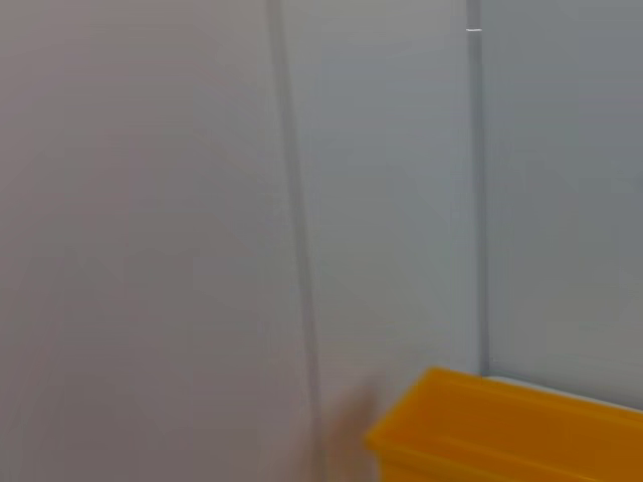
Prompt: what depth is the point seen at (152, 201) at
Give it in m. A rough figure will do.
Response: 0.36 metres

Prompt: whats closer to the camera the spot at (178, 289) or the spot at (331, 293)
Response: The spot at (178, 289)

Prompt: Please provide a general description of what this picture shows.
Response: The picture shows part of an orange-yellow, open plastic container at the lower right, in front of plain grey panels divided by darker vertical strips, with a blurred brownish patch near the bottom.

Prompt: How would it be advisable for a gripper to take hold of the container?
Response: Grip it firmly by the rim.

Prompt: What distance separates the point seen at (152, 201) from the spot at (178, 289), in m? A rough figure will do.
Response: 0.06 metres

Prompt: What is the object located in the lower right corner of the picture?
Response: It appears to be an orange-yellow plastic bin or tray with a raised rim.

